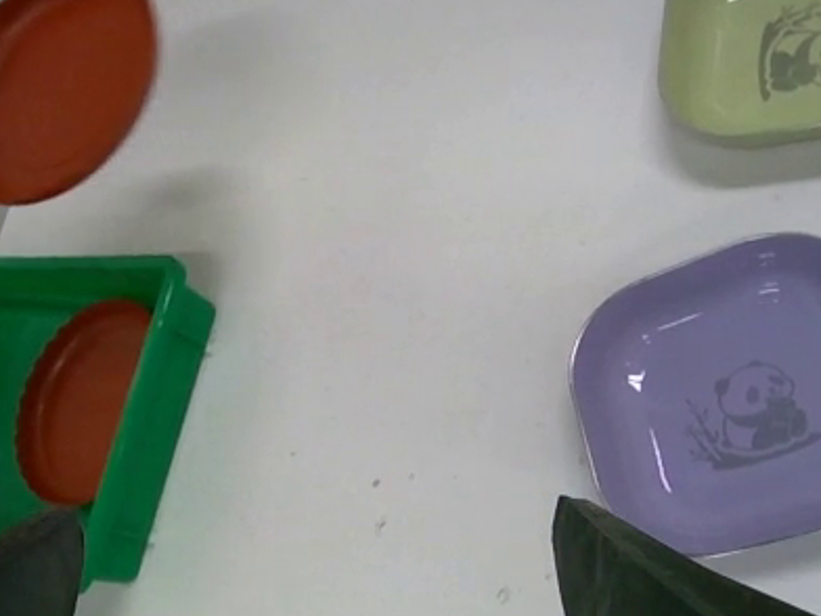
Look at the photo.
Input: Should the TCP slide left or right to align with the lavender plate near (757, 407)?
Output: right
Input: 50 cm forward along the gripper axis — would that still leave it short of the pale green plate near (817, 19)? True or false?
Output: false
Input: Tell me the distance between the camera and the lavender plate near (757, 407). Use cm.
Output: 40
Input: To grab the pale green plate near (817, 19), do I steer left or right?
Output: right
